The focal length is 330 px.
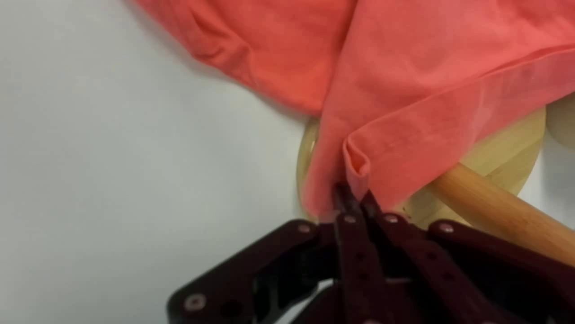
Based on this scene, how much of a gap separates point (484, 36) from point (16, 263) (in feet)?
0.897

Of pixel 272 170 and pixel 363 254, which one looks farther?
pixel 272 170

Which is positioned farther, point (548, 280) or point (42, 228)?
point (42, 228)

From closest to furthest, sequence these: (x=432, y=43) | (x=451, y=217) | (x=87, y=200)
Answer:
(x=432, y=43)
(x=87, y=200)
(x=451, y=217)

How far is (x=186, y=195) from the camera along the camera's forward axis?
18.6cm

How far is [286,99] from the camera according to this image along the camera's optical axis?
0.166 metres

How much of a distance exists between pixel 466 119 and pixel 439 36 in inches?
1.62

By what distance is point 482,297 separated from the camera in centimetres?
7.8

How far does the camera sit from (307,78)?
0.546ft

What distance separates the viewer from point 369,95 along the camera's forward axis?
0.501ft

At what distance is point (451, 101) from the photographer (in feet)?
0.512

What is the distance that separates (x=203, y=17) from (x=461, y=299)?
0.139 meters

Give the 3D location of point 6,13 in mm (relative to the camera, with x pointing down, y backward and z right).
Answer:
(-61, -134, -115)

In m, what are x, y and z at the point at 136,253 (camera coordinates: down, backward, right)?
(0.053, -0.194, -0.090)

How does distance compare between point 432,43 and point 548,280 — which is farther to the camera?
point 432,43

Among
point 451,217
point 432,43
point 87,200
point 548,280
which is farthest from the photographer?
point 451,217

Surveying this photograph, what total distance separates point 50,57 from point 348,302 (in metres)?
0.157

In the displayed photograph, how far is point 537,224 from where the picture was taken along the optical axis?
0.127 metres

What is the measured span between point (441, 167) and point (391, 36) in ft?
0.217

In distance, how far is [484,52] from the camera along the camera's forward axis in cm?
16.7

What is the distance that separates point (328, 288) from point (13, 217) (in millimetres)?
169

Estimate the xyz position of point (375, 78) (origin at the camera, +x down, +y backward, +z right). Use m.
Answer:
(-0.038, -0.149, 0.039)

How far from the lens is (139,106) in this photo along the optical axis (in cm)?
16.1
